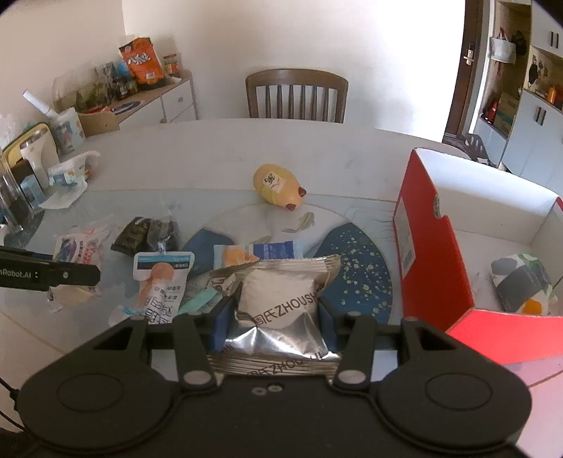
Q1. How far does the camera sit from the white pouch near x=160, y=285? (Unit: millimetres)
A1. Around 249 mm.

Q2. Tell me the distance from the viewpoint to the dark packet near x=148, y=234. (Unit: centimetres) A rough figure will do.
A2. Looks like 27 cm.

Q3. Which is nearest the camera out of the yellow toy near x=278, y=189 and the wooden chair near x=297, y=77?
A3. The yellow toy is in front.

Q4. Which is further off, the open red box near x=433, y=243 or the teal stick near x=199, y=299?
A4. That's the teal stick.

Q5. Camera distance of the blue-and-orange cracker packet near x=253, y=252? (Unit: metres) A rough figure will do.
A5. 0.28 m.

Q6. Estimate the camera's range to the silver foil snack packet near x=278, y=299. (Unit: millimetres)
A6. Maybe 130 mm.

